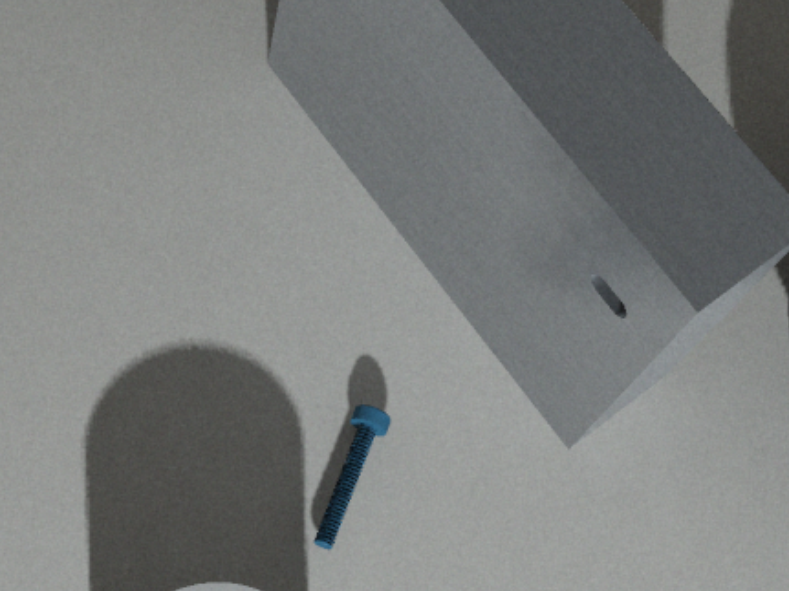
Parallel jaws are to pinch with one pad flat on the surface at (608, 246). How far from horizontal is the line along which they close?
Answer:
About 0°
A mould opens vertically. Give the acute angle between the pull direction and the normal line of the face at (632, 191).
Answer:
About 0°
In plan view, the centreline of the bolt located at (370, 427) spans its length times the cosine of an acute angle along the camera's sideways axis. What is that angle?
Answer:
About 70°
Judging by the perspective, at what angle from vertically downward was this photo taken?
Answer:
About 23°
